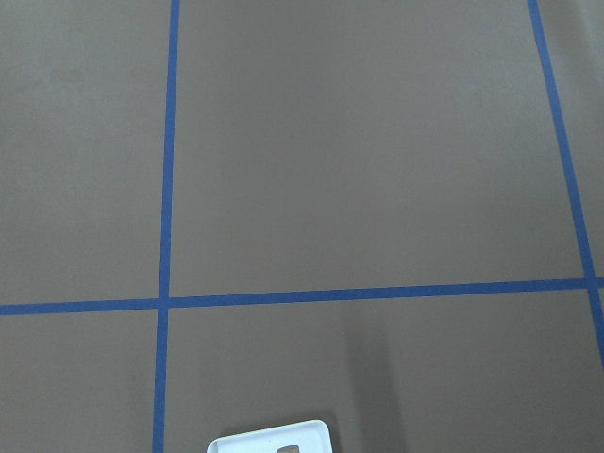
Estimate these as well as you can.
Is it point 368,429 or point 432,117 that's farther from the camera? Point 432,117.
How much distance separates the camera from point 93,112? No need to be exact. ~47 cm.
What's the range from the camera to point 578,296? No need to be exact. ~40 cm.
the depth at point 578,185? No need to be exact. ~43 cm.
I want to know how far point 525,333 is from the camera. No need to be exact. ~40 cm.
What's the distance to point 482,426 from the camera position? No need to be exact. ~38 cm.
